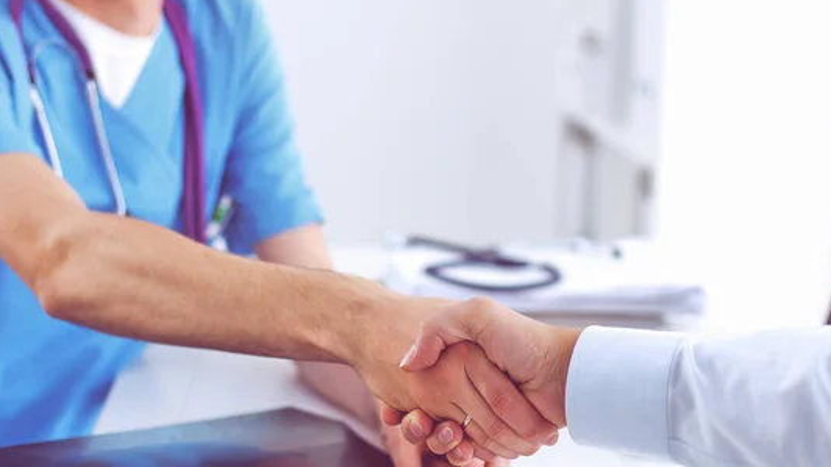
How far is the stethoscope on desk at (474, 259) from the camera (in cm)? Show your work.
Edges: (405, 245), (559, 270)
Physical size ≈ 18.2 cm
Apparent size = √((559 − 405)² + (270 − 245)²) = 156 px
Focal length ≈ 1200 px
Distance = focal length × physical size / apparent size = 1200 × 18.2 / 156 = 140.0 cm
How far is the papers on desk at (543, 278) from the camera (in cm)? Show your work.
Edges: (381, 278), (700, 284)
Physical size ≈ 35.7 cm
Apparent size = √((700 − 381)² + (284 − 278)²) = 319 px
Distance = focal length × physical size / apparent size = 1200 × 35.7 / 319 = 134.3 cm
